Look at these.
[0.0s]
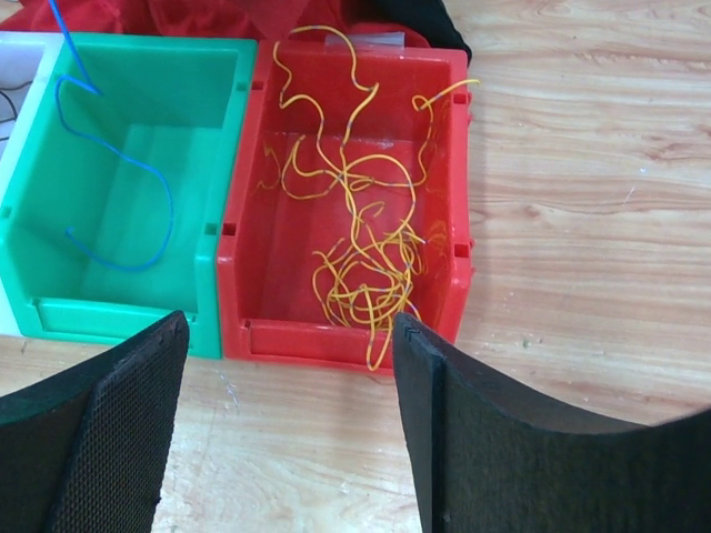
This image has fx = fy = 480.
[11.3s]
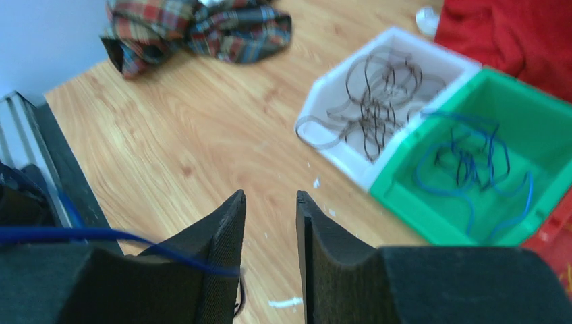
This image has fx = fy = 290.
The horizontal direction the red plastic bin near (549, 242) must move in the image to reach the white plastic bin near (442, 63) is left.
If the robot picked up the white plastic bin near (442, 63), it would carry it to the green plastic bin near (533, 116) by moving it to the right in the frame.
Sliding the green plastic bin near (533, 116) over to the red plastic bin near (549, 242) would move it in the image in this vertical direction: down.
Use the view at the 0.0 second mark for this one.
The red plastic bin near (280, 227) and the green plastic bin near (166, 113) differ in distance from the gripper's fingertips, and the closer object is the red plastic bin.
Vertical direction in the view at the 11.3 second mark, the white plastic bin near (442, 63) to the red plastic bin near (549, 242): down.
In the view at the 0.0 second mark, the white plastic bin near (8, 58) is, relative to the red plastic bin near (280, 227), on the left.
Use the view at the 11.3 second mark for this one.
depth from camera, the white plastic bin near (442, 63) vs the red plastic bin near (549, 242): farther
